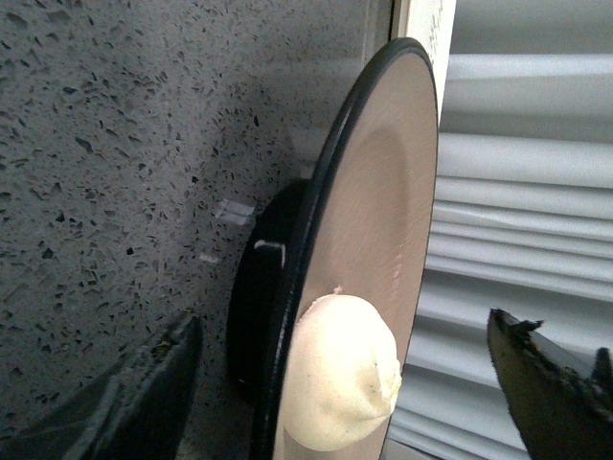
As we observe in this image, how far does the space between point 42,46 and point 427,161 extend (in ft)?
0.62

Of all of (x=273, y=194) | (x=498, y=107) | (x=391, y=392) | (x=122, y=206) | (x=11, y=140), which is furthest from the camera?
(x=498, y=107)

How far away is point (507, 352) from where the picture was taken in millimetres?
91

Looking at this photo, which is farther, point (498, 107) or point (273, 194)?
point (498, 107)

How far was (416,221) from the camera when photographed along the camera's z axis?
0.800ft

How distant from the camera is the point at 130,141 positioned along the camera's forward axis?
9.2cm

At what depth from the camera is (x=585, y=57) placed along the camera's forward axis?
47.7 cm

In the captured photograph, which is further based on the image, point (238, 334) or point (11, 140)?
point (238, 334)

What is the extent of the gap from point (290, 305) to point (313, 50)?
5.86 inches

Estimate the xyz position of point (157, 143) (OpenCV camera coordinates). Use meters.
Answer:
(-0.039, -0.024, 0.100)

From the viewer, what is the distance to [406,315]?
0.854 ft

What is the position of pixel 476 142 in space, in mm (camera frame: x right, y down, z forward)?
(250, -136, 560)

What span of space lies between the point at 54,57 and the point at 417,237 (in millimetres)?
217

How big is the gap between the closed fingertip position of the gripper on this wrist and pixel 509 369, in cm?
4.2

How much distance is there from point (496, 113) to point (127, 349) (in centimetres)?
59.9

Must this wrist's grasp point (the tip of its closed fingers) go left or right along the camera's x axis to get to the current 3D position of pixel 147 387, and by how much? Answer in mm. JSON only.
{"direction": "left", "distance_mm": 38}

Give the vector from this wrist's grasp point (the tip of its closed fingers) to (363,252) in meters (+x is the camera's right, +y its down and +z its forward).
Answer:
(0.024, -0.012, 0.118)

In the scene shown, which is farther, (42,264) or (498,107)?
(498,107)

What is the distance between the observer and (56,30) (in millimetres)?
73

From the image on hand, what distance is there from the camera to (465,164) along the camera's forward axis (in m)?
0.56

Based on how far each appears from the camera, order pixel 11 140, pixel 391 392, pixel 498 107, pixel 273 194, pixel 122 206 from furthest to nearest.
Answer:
pixel 498 107 → pixel 273 194 → pixel 391 392 → pixel 122 206 → pixel 11 140

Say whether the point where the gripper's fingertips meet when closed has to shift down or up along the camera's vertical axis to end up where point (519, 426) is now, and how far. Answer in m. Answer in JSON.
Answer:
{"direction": "down", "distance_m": 0.022}

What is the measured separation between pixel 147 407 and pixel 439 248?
0.58 m

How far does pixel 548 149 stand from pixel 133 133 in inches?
22.24

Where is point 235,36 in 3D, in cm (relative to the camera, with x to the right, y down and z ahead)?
(-2.3, -6.5, 12.4)

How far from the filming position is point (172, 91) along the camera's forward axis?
102 millimetres

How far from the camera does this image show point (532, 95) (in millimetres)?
513
